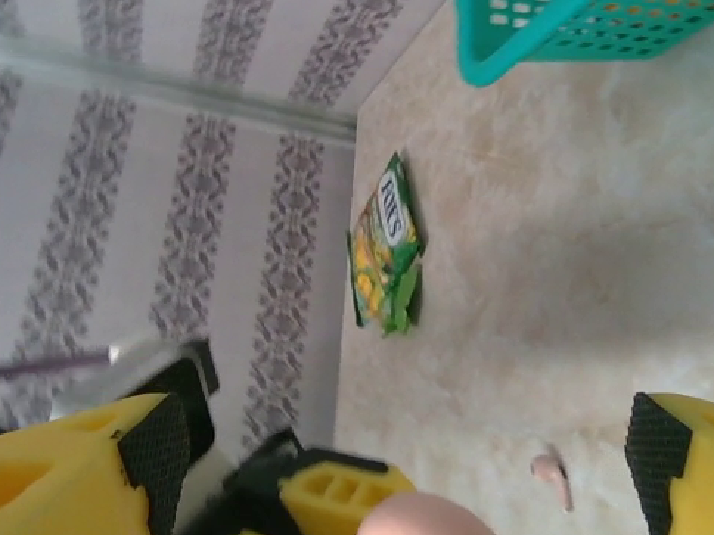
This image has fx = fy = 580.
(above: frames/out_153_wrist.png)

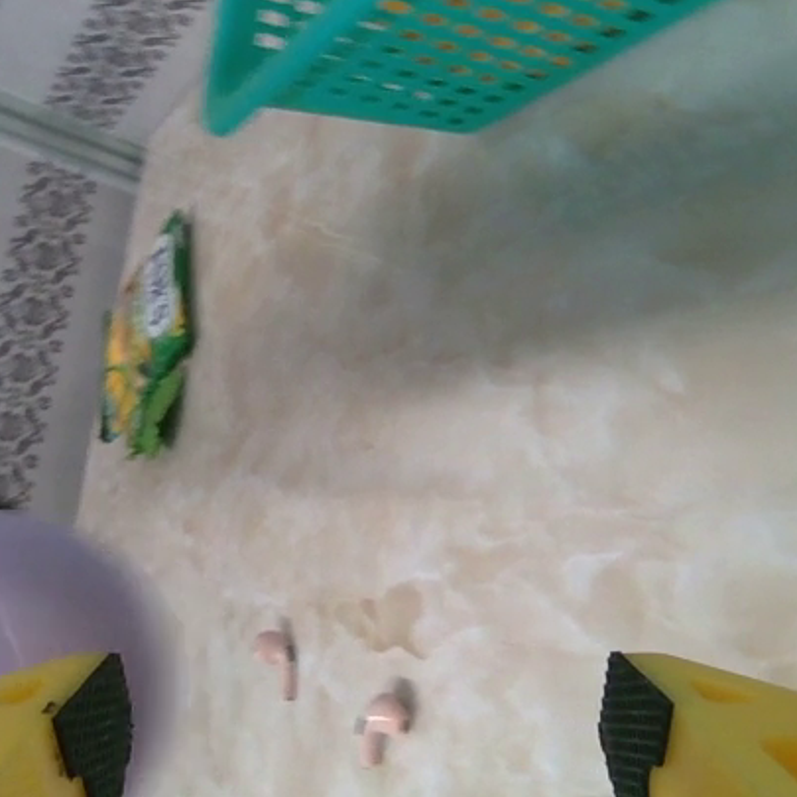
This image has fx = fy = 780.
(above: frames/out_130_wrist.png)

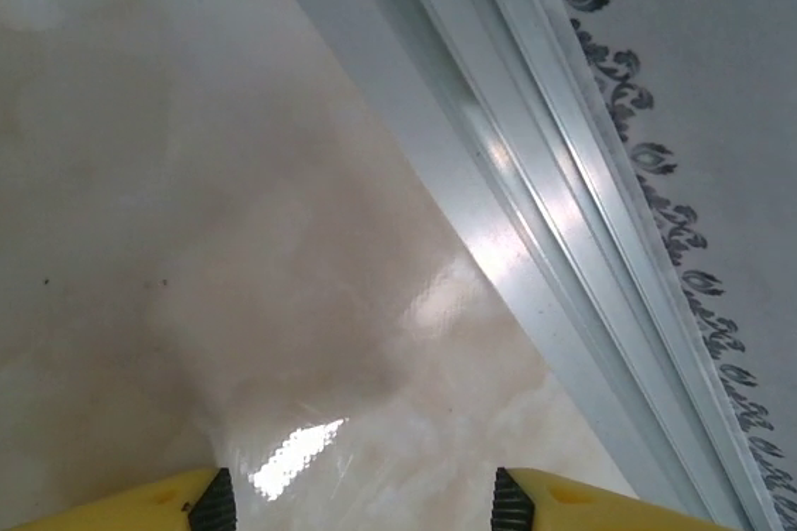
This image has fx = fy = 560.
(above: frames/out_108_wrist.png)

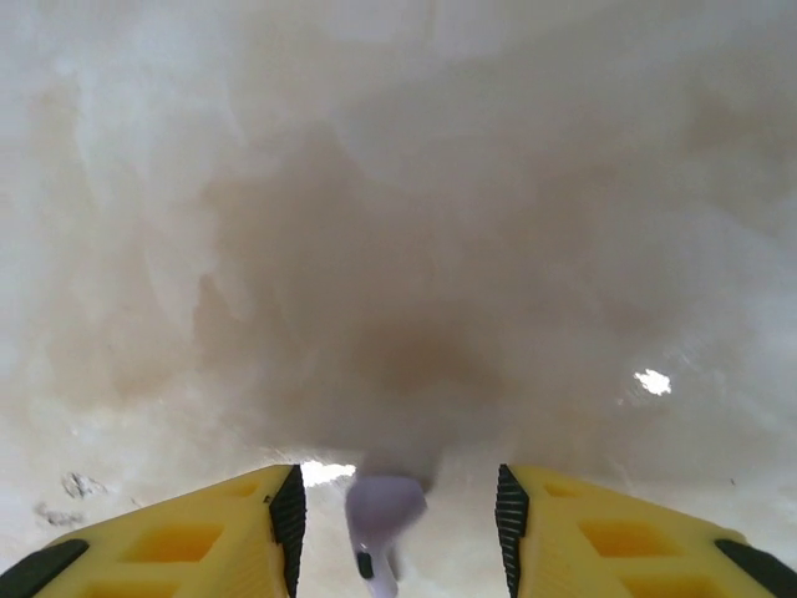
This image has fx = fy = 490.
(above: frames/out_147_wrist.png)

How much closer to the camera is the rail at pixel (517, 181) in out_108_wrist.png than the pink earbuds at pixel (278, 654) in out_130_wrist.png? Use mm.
225 mm.
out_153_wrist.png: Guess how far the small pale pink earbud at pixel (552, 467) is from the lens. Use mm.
336 mm.
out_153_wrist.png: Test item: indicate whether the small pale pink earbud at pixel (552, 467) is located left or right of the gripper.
Right.
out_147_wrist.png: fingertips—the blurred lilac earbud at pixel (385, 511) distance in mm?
9 mm.
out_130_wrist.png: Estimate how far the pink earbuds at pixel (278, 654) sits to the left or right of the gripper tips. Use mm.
Left 39 mm.
